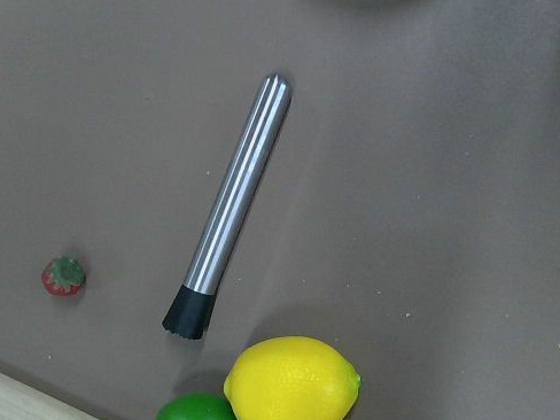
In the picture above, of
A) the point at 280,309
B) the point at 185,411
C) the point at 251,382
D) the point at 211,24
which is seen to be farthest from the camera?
the point at 211,24

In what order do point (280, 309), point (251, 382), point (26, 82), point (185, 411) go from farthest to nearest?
1. point (26, 82)
2. point (280, 309)
3. point (185, 411)
4. point (251, 382)

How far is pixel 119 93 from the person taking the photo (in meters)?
0.449

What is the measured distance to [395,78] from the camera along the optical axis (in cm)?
38.7

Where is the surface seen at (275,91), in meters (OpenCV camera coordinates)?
(-0.003, -0.087, 0.392)

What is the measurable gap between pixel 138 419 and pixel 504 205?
0.320 m

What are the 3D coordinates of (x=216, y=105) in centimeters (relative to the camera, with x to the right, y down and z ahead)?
(-5.1, -8.4, 42.4)

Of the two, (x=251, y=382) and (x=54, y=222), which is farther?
(x=54, y=222)

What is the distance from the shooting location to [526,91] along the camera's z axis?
0.362 meters

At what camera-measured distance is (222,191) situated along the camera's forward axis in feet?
1.298

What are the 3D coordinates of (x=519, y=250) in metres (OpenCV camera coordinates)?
(0.159, 0.027, 0.354)

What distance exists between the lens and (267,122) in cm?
39.3

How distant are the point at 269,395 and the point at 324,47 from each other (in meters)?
0.253

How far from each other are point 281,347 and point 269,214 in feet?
0.342

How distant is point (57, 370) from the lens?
1.453 feet

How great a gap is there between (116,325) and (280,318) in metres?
0.140

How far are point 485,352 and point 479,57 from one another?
0.202 metres

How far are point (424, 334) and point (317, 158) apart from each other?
0.481 ft

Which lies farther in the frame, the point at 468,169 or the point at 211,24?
the point at 211,24

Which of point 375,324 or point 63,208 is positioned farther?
point 63,208

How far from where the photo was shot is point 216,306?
0.409 meters

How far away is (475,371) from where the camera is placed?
1.165 ft

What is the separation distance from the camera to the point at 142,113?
44.1 centimetres
